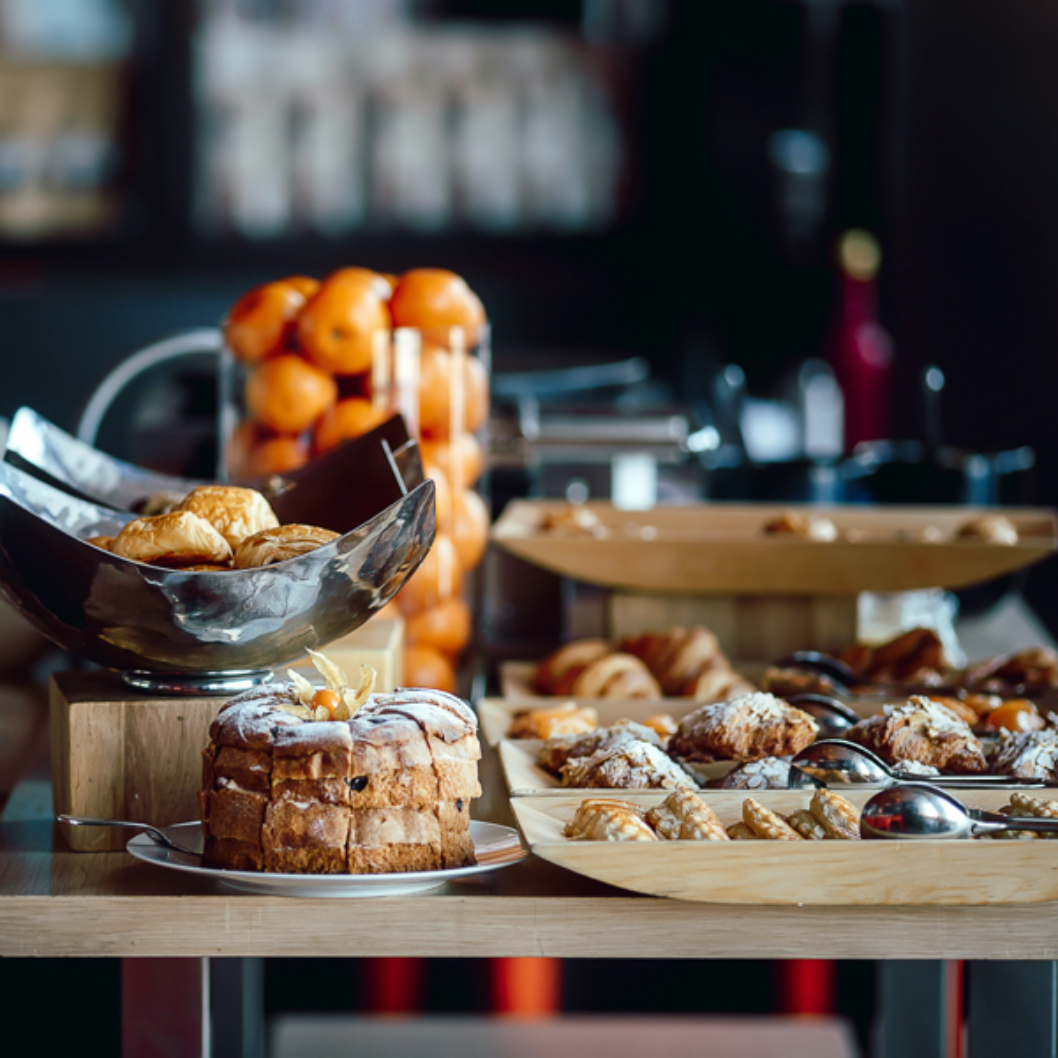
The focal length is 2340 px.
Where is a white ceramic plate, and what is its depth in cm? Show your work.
Position in the image: (332, 884)
Edge pixels: (134, 856), (526, 852)
Apparent span = √((526 - 134)² + (856 - 852)²) = 392 px
Physical span ≈ 26.0 cm
Distance from the camera = focal length · physical span / apparent span = 2340 · 26.0 / 392 = 155.2 cm
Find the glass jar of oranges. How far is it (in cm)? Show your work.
Position in the image: (360, 385)
Edge pixels: (300, 275), (455, 681)
Apparent span = √((455 - 300)² + (681 - 275)²) = 435 px
Physical span ≈ 40.3 cm
Distance from the camera = focal length · physical span / apparent span = 2340 · 40.3 / 435 = 216.8 cm
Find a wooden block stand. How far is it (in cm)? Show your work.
Position in the image: (159, 741)
Edge pixels: (53, 787), (402, 639)
Apparent span = √((402 - 53)² + (787 - 639)²) = 379 px
Physical span ≈ 26.8 cm
Distance from the camera = focal length · physical span / apparent span = 2340 · 26.8 / 379 = 165.5 cm
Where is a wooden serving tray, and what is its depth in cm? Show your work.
Position in the image: (773, 558)
Edge pixels: (492, 536), (1053, 547)
Apparent span = √((1053 - 492)² + (547 - 536)²) = 561 px
Physical span ≈ 55.9 cm
Distance from the camera = focal length · physical span / apparent span = 2340 · 55.9 / 561 = 233.2 cm
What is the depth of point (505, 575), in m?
2.513
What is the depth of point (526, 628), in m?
2.517
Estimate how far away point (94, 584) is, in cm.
159.0
